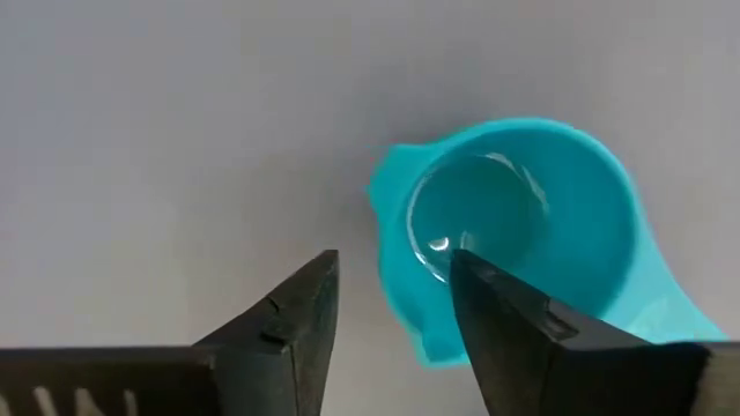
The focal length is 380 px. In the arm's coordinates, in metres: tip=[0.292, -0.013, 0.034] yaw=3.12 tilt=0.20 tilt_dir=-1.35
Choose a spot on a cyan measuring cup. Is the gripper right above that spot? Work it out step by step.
Cyan measuring cup: at (522, 231)
Where the gripper would land: (398, 241)
Error right in the picture ≈ 0.046 m
Error up in the picture ≈ 0.004 m
Picture right, in the arm's axes = (cos(yaw), sin(yaw)) = (cos(3.12), sin(3.12)) = (-1.000, 0.022)
Picture up, in the arm's axes = (-sin(yaw), cos(yaw)) = (-0.022, -1.000)
Move = error right * picture right + error up * picture up = 0.046 * (-1.000, 0.022) + 0.004 * (-0.022, -1.000) = (-0.046, -0.003) m
Goal = tip + move = (0.292, -0.013) + (-0.046, -0.003) = (0.246, -0.016) m
Length of the move = sqrt((-0.046)^2 + (-0.003)^2) = 0.046 m
Lined up (within 0.02 m)? 0.046 >= 0.02, so no
